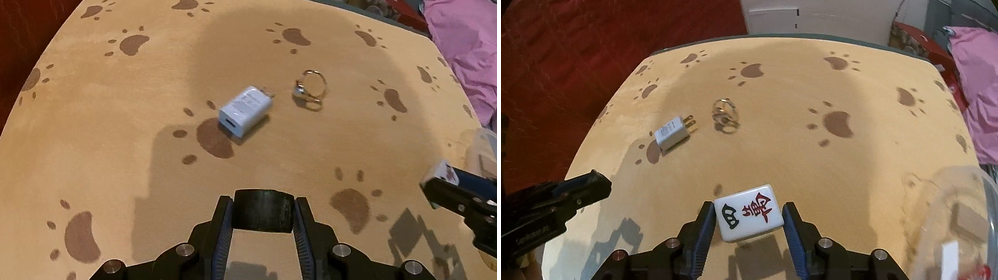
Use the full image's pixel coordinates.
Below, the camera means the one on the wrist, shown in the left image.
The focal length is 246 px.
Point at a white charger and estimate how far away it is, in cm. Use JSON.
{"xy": [246, 111], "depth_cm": 21.7}
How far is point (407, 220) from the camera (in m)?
0.217
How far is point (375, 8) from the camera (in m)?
1.189
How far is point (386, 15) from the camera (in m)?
1.122
